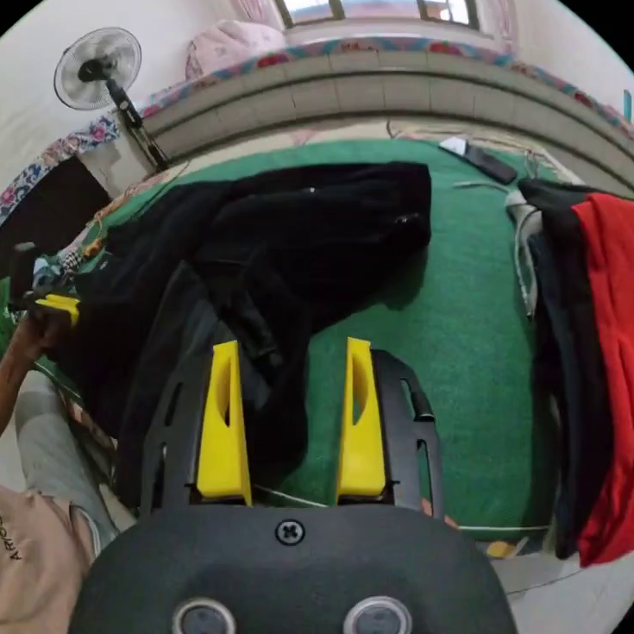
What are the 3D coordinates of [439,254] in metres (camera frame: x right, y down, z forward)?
(0.180, -0.094, 0.331)

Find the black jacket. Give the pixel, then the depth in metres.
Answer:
(288,256), 0.337 metres

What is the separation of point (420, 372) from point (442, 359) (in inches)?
1.21

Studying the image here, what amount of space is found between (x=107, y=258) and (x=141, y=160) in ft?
5.057

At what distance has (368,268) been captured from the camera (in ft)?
1.018

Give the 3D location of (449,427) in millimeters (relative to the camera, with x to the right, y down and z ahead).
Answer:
(138, 108, 210)

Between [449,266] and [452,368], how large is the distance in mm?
154

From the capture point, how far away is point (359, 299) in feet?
1.004

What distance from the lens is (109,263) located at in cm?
50.4

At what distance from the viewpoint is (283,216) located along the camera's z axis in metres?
0.388

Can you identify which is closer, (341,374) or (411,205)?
(341,374)

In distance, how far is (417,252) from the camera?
1.110 ft

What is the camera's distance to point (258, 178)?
0.482 metres

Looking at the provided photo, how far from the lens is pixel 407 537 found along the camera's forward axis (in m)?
0.038

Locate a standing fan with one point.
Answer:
(97, 66)

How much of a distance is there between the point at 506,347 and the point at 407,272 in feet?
0.531

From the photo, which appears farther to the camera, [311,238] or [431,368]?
[311,238]

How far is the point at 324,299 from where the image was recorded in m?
0.304

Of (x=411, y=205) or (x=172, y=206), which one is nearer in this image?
(x=411, y=205)
